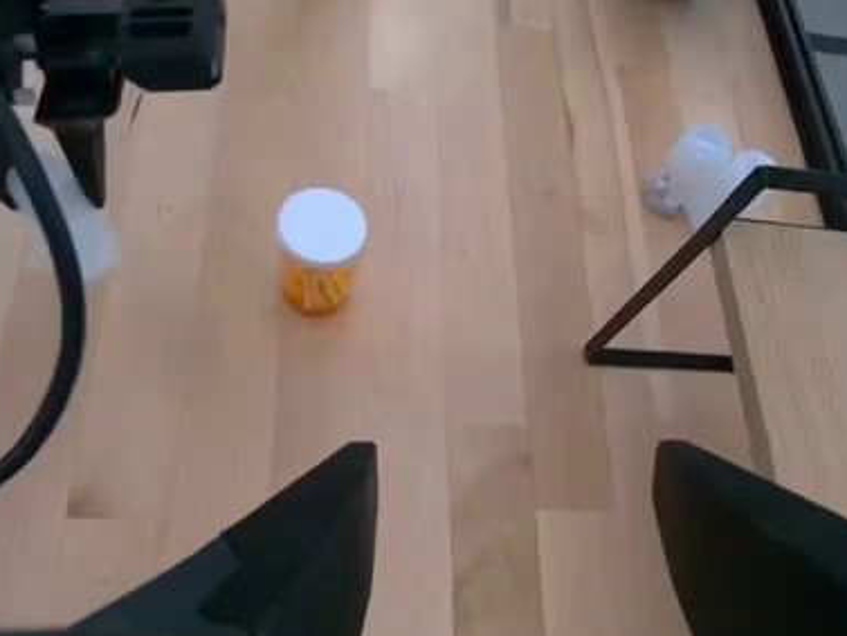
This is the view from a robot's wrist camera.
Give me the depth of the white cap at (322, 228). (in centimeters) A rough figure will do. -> ~37 centimeters
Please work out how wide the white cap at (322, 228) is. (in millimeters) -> ~45 millimeters
